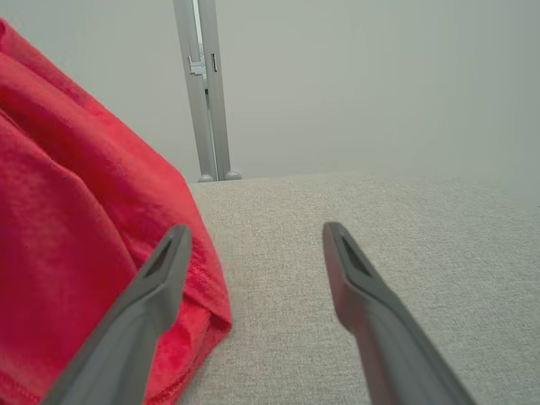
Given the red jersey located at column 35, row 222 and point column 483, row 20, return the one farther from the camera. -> Point column 483, row 20.
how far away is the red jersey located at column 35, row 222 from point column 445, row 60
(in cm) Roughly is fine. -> ~82 centimetres.
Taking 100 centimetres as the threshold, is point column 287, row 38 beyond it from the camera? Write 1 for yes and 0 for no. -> 0
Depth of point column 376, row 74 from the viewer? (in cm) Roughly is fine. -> ~73 centimetres.
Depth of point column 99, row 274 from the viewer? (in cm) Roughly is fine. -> ~17 centimetres.
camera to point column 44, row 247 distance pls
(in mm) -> ~156 millimetres.
